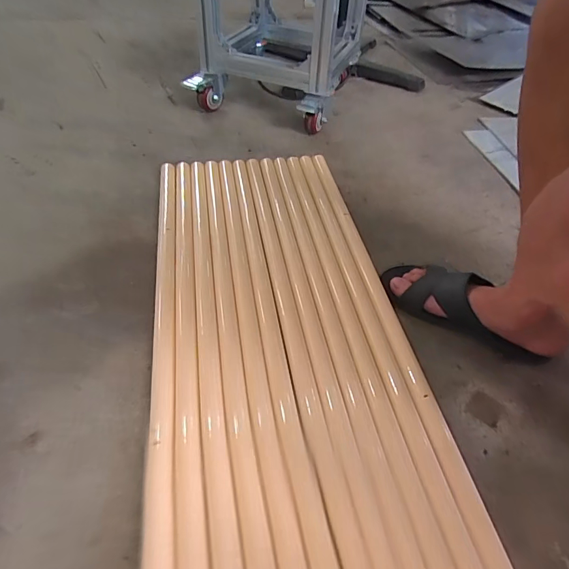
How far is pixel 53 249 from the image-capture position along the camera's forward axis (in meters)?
0.696

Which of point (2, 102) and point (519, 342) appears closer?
point (519, 342)

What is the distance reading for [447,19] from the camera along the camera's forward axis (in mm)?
1704

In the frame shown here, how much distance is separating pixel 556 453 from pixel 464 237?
0.415 meters

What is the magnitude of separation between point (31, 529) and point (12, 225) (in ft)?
1.611

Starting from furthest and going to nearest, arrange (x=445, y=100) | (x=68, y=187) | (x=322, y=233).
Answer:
(x=445, y=100) > (x=68, y=187) > (x=322, y=233)

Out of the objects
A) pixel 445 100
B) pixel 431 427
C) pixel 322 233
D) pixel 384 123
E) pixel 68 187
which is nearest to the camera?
pixel 431 427

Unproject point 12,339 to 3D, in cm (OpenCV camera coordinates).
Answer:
(-34.8, 6.7, 57.4)

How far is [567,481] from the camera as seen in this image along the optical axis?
0.485 m

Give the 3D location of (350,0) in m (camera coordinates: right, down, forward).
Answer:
(0.168, -0.713, 0.992)

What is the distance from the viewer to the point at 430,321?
2.060ft

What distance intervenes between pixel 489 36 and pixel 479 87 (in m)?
0.506

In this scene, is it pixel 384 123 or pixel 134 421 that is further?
pixel 384 123

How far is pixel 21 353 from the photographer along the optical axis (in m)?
0.565

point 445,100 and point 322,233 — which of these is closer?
point 322,233

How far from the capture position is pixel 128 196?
798 mm

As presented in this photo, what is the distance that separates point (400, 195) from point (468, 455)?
50.4 centimetres

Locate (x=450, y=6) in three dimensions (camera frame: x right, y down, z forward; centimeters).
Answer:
(76.4, -127.4, 180.0)

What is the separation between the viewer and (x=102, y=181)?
2.732 feet

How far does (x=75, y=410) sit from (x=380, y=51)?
4.656 feet

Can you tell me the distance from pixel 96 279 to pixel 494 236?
710 millimetres

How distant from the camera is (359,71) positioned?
1.177m

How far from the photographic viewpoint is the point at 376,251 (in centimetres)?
73.2
